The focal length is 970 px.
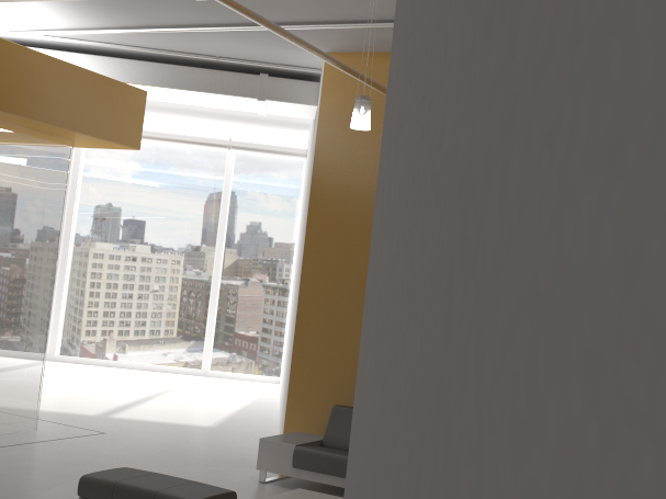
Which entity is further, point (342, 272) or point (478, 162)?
point (342, 272)

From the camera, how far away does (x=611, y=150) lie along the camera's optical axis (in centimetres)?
69

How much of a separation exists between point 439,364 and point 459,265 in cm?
15

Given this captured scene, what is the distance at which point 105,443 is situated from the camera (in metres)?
10.6

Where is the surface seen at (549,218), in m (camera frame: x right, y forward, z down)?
(0.19, 0.84, -0.03)

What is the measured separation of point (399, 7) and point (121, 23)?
28.0 feet

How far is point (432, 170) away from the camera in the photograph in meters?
1.56

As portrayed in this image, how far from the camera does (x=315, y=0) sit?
876 centimetres

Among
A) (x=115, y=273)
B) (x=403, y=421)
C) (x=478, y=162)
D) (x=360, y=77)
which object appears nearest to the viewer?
(x=478, y=162)

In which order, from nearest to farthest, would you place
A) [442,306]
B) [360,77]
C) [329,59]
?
1. [442,306]
2. [329,59]
3. [360,77]

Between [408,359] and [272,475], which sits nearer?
[408,359]

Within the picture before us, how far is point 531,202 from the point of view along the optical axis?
2.97ft

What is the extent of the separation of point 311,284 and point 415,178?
28.8ft

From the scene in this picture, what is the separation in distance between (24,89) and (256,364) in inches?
384

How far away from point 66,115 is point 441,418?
9631 mm

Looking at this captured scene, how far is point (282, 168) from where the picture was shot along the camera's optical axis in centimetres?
1871

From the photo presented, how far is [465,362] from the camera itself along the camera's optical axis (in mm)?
1132

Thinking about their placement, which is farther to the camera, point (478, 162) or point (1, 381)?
point (1, 381)

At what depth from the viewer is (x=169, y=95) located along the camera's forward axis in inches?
482

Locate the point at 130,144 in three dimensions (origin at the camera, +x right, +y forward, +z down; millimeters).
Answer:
(-2337, 11226, -1215)

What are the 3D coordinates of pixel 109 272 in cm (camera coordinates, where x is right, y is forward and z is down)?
(-422, 1847, 43)

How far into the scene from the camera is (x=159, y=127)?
1791 centimetres

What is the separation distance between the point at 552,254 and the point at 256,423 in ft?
41.6
